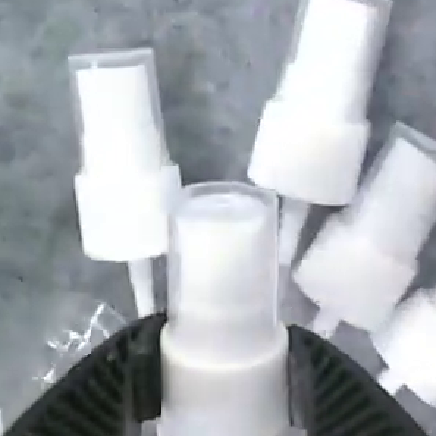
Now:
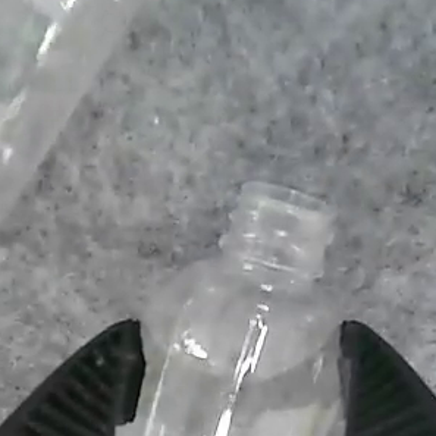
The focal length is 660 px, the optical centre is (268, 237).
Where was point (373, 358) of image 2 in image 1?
on the gripper
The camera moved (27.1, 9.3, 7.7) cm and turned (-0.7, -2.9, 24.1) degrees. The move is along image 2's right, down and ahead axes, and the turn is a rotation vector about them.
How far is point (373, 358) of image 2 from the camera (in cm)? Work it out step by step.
In image 1: it moves with the camera, so can't triangulate
Estimated depth ≈ 11.9 cm
